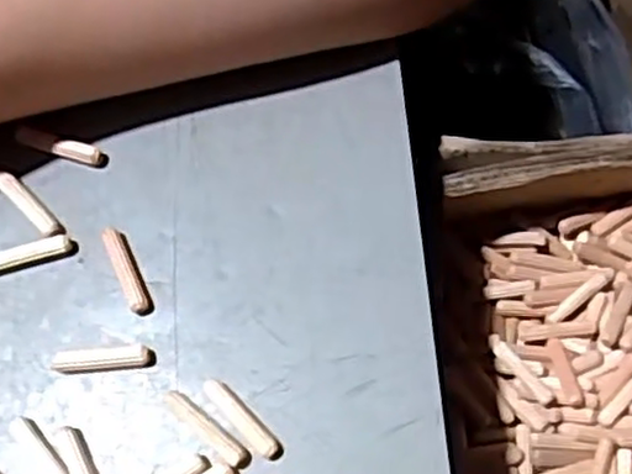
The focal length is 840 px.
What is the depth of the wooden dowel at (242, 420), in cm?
24.6
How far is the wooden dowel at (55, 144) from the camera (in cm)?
27.2
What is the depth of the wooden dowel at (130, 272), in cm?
26.0
